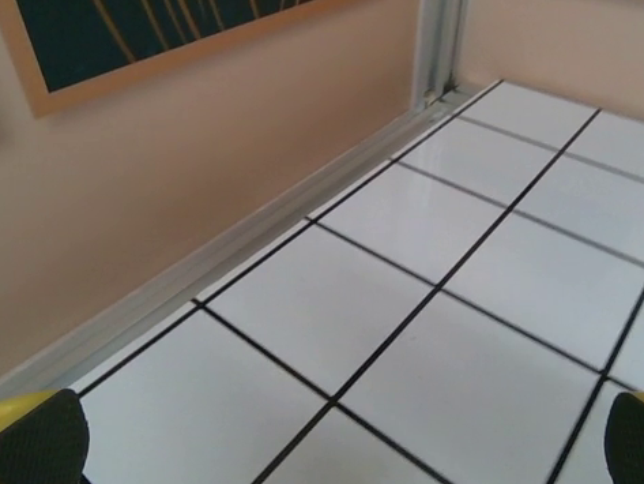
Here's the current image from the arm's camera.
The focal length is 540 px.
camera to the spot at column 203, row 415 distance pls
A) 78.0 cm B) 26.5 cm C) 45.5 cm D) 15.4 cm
B

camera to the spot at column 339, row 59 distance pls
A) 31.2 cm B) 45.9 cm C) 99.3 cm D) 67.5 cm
B

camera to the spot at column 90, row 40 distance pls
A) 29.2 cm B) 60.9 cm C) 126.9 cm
A

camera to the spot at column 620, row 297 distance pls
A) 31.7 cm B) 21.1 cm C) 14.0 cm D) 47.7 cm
A

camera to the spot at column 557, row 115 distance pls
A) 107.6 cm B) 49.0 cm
B

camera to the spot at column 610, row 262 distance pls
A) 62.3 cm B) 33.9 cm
B

